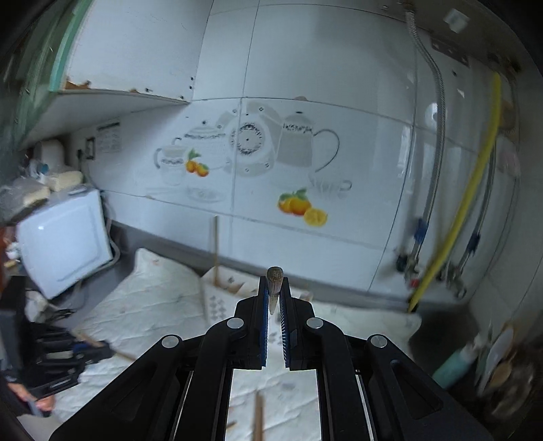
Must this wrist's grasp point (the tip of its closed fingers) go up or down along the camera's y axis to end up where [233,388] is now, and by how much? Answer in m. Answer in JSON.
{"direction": "down", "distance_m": 0.247}

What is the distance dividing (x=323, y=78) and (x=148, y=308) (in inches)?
24.68

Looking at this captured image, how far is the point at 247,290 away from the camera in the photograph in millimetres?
393

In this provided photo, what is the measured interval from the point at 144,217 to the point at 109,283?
23.7 cm

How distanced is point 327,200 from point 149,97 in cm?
39.1

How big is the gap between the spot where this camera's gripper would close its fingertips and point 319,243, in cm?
30.3

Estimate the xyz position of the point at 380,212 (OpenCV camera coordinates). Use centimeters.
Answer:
(20.9, -3.4, 35.7)

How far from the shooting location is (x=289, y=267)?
0.456 m

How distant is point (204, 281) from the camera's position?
0.357 meters

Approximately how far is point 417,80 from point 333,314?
1.701 feet

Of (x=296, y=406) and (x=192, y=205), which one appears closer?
(x=296, y=406)

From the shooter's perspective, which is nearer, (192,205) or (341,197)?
(341,197)

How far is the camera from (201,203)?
46.1cm

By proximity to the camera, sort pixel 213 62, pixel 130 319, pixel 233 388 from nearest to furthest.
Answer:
pixel 233 388 → pixel 213 62 → pixel 130 319

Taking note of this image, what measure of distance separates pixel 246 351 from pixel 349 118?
0.376 metres

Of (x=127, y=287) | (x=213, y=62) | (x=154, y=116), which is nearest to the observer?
(x=213, y=62)

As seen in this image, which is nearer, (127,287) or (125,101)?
(125,101)

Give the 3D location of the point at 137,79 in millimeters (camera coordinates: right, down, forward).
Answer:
(-218, -249, 223)

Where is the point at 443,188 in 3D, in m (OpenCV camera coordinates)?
(0.335, -0.083, 0.296)

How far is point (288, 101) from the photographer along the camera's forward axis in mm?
331

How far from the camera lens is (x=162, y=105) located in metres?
0.371

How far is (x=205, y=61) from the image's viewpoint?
1.089 ft

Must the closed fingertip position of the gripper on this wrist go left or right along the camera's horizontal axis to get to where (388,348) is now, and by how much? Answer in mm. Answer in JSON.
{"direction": "right", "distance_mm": 39}

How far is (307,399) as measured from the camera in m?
0.282

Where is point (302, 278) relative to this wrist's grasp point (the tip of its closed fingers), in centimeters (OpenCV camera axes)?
(7.0, 7.0, 32.5)

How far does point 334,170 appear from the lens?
1.168 ft

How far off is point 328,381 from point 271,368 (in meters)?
0.374
